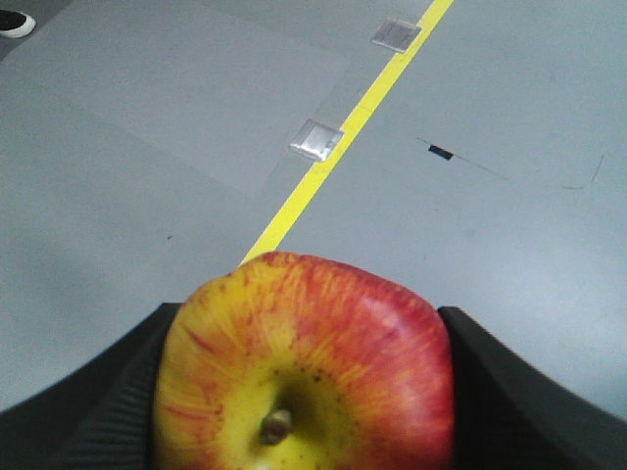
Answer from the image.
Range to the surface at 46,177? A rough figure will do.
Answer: approx. 144 cm
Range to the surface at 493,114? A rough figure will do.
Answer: approx. 135 cm
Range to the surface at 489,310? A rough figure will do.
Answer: approx. 110 cm
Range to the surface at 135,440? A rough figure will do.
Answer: approx. 9 cm
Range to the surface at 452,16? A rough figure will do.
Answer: approx. 154 cm
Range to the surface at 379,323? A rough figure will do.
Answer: approx. 10 cm
